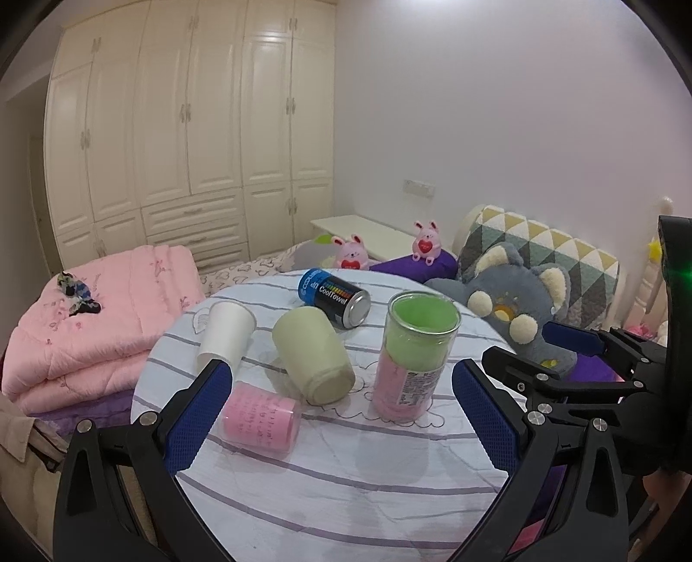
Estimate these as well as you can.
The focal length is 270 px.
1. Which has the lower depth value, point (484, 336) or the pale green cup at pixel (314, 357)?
Pretty sure it's the pale green cup at pixel (314, 357).
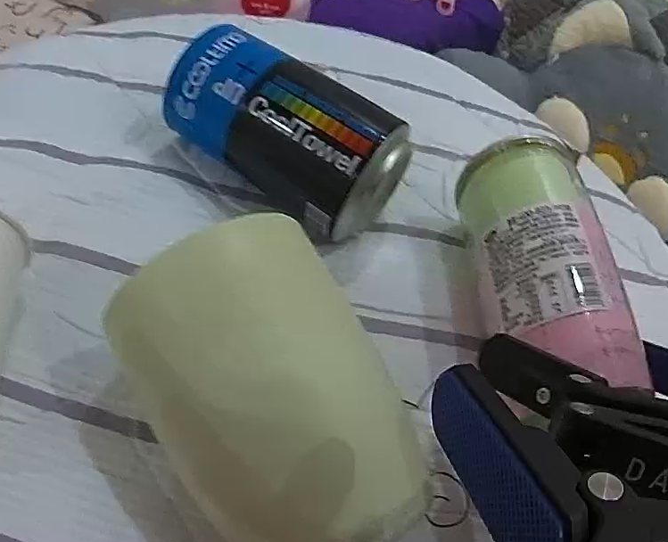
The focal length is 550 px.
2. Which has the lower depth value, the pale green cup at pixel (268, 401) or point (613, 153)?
Pretty sure it's the pale green cup at pixel (268, 401).
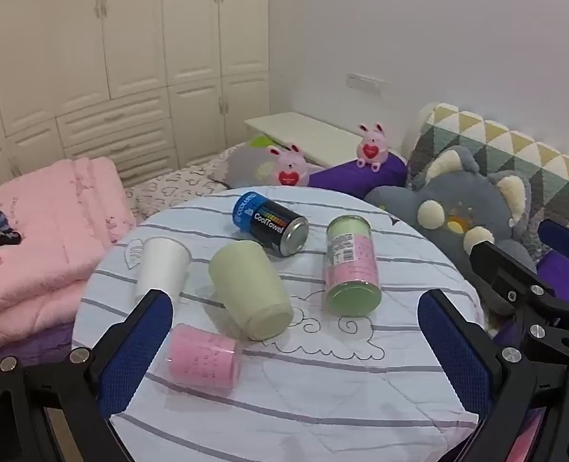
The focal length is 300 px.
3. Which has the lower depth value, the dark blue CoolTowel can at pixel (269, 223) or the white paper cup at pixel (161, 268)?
Pretty sure it's the white paper cup.
